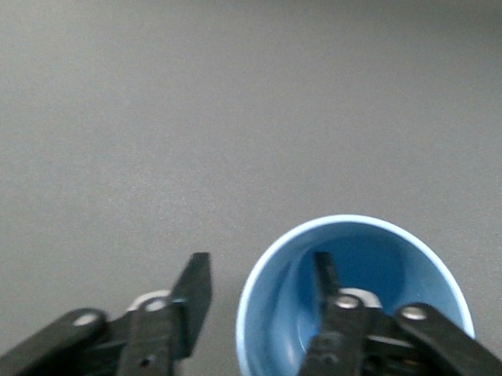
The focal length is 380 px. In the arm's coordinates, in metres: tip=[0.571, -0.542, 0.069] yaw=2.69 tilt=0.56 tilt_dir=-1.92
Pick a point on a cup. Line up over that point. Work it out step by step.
Cup: pixel (381, 259)
Spot straight below the gripper: (262, 289)
Error right in the image ≈ 0.057 m
Error up in the image ≈ 0.014 m
Image right, in the arm's axes = (cos(yaw), sin(yaw)) = (cos(2.69), sin(2.69)) = (-0.900, 0.436)
Image up, in the arm's axes = (-sin(yaw), cos(yaw)) = (-0.436, -0.900)
Move = error right × image right + error up × image up = 0.057 × (-0.900, 0.436) + 0.014 × (-0.436, -0.900) = (-0.057, 0.012) m
Target = tip + move = (0.571, -0.542) + (-0.057, 0.012) = (0.514, -0.530) m
Distance to move = √((-0.057)² + 0.012²) = 0.058 m
Lined up before moving (within 0.02 m)? 0.058 ≥ 0.02, so no
